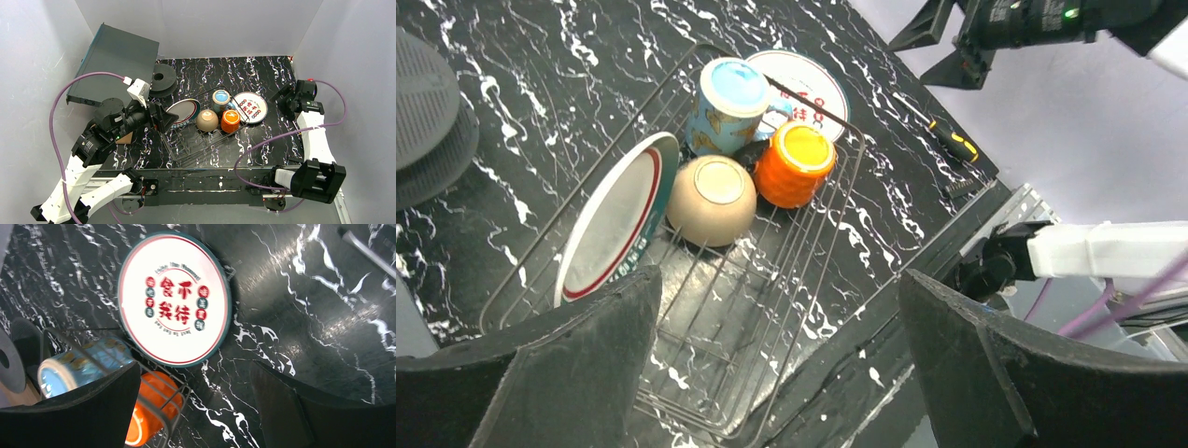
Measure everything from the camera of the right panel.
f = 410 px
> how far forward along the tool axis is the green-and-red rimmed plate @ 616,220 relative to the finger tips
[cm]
Roughly 18.3 cm ahead of the tips.
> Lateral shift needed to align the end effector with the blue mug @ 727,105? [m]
Just about 0.060 m left.
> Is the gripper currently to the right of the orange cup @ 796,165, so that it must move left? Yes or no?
no
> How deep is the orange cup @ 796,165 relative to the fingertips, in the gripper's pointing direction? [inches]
11.0 in ahead.
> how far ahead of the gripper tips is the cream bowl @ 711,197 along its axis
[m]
That'd be 0.232 m.
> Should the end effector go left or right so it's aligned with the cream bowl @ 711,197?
That's left.
